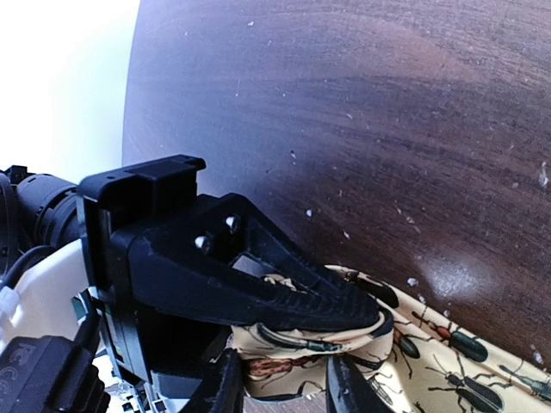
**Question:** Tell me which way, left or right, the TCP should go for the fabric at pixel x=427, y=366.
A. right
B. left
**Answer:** A

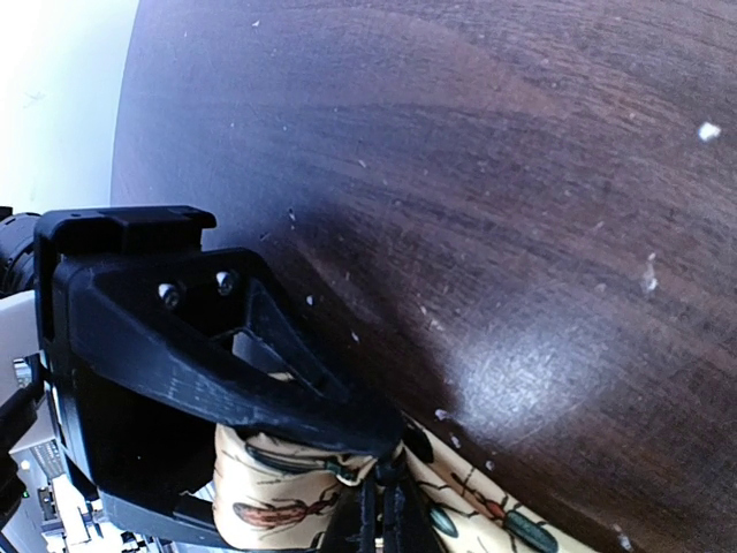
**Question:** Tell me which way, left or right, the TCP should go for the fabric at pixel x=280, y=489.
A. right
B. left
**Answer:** B

